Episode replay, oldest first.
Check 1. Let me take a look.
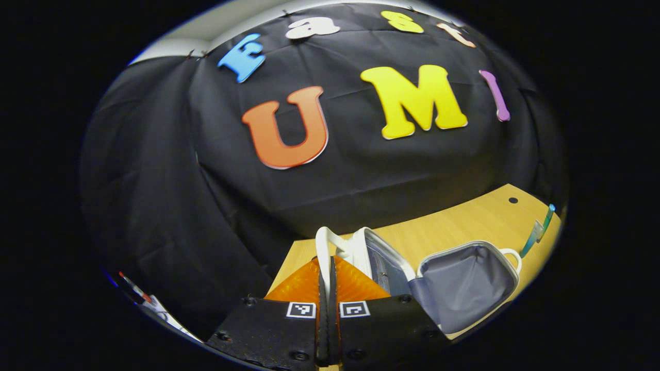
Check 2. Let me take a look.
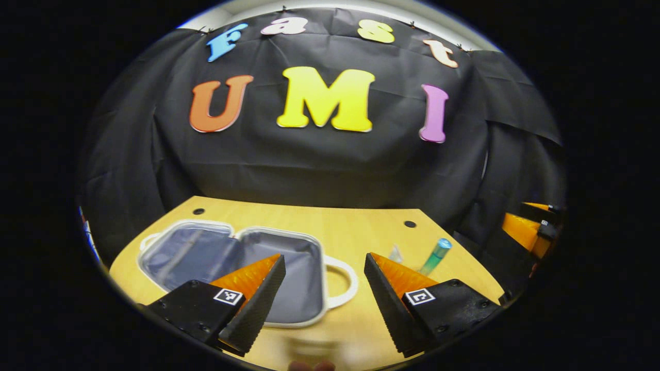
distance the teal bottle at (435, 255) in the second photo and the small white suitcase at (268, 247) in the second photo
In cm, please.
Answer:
39
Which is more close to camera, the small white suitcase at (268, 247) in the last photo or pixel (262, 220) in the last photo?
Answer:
small white suitcase at (268, 247) in the last photo
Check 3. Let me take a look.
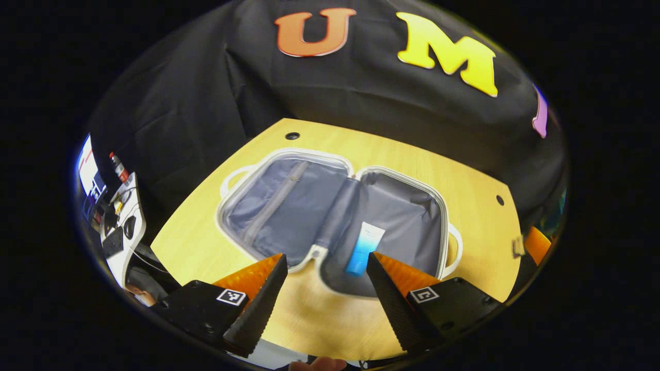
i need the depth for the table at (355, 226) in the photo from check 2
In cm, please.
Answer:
53
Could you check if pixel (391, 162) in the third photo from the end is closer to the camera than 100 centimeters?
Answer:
Yes.
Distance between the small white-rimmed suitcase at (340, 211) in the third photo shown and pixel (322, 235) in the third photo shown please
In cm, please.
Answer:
6
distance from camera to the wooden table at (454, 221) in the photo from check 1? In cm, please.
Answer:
43
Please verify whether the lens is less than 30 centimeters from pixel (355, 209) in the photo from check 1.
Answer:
No.
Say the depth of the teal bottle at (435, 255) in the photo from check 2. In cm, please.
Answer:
27
